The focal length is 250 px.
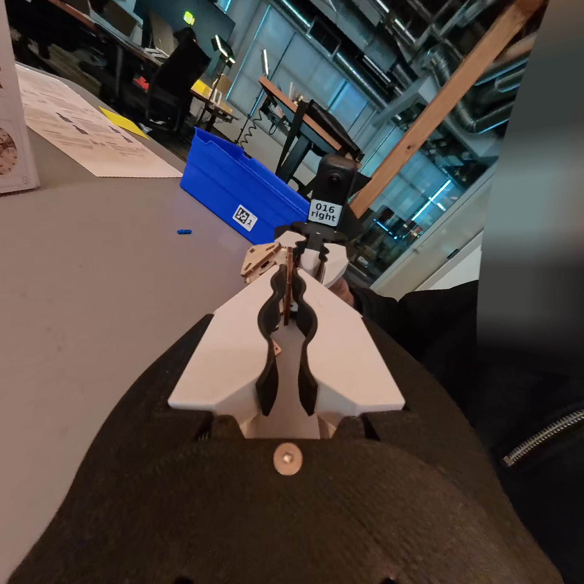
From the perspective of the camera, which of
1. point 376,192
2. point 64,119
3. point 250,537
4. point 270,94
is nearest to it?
point 250,537

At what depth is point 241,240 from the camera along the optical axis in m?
0.446

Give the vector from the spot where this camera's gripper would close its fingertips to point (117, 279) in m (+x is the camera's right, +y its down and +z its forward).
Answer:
(-0.153, 0.004, 0.062)

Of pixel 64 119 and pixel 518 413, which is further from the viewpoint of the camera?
pixel 64 119

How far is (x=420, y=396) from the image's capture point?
0.066 meters

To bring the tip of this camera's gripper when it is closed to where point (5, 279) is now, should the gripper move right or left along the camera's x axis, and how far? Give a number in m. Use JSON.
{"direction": "left", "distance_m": 0.187}

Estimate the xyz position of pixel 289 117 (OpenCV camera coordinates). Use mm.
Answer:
(-17, -1054, 1478)

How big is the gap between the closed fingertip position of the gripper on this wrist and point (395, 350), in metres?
0.087

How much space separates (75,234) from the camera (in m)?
0.222

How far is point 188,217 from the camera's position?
1.259 feet

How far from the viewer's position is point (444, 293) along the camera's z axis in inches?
15.64

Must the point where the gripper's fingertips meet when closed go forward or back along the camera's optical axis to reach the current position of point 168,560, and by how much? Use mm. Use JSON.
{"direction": "back", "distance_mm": 114}

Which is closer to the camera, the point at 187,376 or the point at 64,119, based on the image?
the point at 187,376

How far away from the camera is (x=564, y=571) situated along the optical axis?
14.3 centimetres

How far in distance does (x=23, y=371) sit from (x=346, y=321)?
0.174 metres

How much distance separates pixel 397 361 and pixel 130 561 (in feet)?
0.238

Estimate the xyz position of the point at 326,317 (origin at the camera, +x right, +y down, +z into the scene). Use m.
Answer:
(0.013, 0.010, 0.094)

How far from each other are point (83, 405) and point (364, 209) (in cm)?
296.2

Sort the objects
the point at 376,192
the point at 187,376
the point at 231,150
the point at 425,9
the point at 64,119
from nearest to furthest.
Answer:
the point at 187,376
the point at 64,119
the point at 231,150
the point at 376,192
the point at 425,9

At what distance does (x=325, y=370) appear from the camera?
0.073 m

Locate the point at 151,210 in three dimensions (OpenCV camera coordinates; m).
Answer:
(-0.190, -0.110, 0.332)

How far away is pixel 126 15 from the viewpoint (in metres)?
4.445

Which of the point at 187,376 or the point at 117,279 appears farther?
the point at 117,279

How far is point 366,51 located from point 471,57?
2.722m

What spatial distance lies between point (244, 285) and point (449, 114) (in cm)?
448.7

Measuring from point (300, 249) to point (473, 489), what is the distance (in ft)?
0.754

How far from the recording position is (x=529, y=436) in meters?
0.195
